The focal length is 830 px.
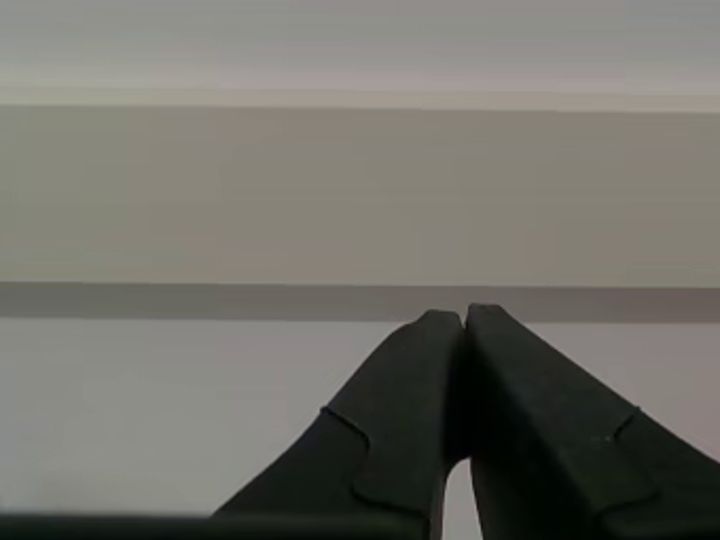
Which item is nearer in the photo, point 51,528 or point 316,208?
point 51,528

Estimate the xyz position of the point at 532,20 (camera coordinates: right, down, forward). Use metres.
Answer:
(0.076, -0.110, 0.356)

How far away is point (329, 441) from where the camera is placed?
68 millimetres

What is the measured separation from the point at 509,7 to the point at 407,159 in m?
0.080

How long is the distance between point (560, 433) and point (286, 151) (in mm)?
309

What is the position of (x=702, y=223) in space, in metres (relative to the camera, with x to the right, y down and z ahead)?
(0.157, -0.022, 0.377)

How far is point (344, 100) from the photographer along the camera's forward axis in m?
0.360

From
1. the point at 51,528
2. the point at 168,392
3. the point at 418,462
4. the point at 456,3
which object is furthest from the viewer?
the point at 168,392

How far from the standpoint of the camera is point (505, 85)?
0.367 meters

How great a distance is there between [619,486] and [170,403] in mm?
425

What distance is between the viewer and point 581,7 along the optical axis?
35.4cm

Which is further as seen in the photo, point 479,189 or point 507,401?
point 479,189

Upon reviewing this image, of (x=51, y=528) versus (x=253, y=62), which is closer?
(x=51, y=528)

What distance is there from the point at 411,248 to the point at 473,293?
0.045 metres

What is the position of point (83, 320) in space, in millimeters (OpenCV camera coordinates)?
(-152, 27, 461)

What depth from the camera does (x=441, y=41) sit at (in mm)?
359

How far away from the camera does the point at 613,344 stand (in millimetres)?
420

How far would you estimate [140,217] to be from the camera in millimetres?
384

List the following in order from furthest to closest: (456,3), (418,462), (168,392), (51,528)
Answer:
(168,392) → (456,3) → (418,462) → (51,528)

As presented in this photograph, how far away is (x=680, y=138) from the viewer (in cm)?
36.1

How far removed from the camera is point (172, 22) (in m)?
0.356
